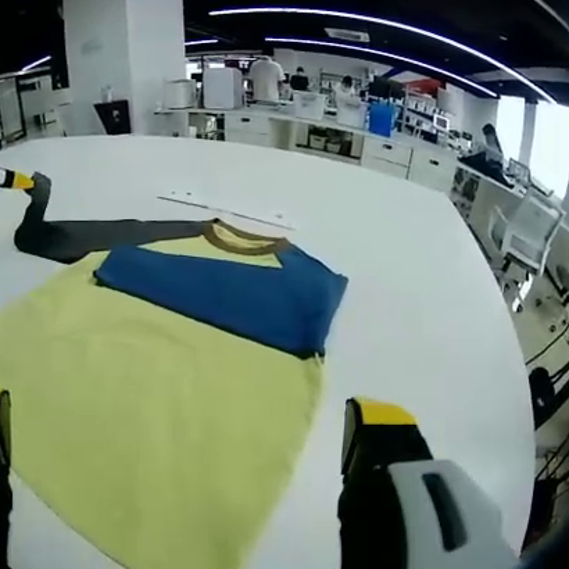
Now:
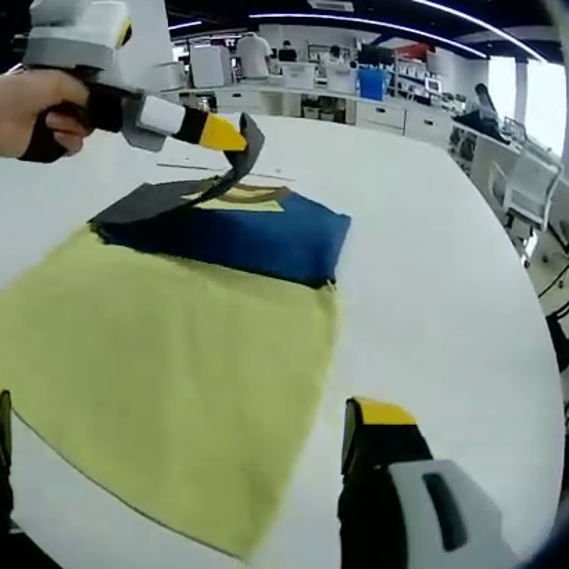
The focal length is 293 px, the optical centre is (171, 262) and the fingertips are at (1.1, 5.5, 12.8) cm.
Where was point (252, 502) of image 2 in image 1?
[218, 560]
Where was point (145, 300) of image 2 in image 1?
[129, 351]
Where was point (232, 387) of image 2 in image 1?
[208, 454]
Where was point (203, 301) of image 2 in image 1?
[187, 360]
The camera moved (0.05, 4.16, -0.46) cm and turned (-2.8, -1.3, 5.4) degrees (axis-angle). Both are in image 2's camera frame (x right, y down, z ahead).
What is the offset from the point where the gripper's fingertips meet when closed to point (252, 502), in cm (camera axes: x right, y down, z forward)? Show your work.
Match in image 1: (218, 560)
Lens distortion: too large to triangulate
Depth ≈ 12.5 cm
Right of the camera ≈ 4.8 cm
Down from the camera ≈ 14.3 cm
From the fingertips = (right, down, depth) − fingertips = (4.8, 14.3, 12.5) − (1.1, 5.5, 12.8) = (3.7, 8.8, -0.3) cm
Between the fingers? no
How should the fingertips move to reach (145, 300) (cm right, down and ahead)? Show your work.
Match in image 1: (129, 351)
Lens distortion: too large to triangulate
Depth ≈ 28.1 cm
Right of the camera = (x − centre x) × depth / focal length = (145 − 171) × 28.1 / 293 = -2.5 cm
Down from the camera = (y − centre y) × depth / focal length = (300 − 262) × 28.1 / 293 = 3.6 cm
From the fingertips = (right, down, depth) − fingertips = (-2.5, 3.6, 28.1) − (1.1, 5.5, 12.8) = (-3.6, -1.9, 15.3) cm
Between the fingers? no
